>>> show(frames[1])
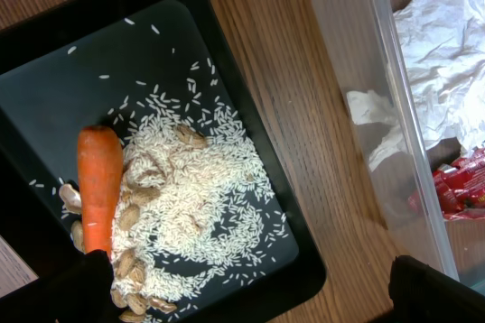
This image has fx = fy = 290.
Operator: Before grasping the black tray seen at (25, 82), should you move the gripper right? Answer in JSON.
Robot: {"result": false}
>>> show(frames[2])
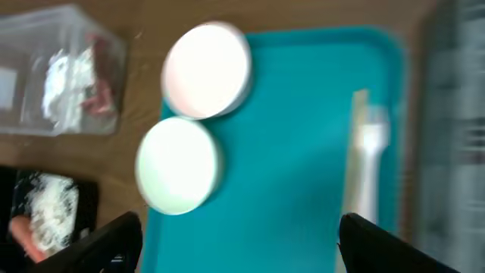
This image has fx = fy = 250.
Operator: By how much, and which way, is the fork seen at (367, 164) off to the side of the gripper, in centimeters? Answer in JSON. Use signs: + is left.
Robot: {"left_cm": -13.2}
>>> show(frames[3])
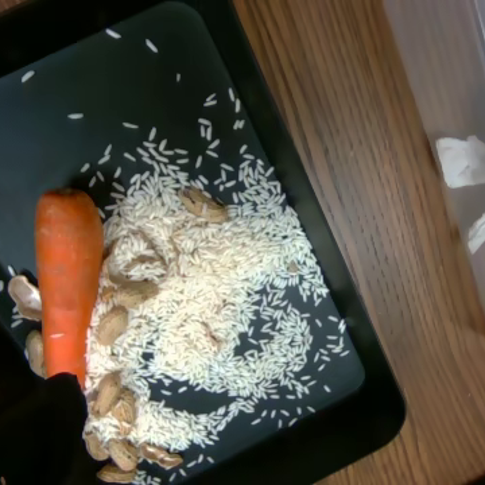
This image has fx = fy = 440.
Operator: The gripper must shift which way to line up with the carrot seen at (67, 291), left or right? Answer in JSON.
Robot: {"result": "left"}
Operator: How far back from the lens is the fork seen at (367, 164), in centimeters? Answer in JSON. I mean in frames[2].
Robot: {"result_cm": 25.5}
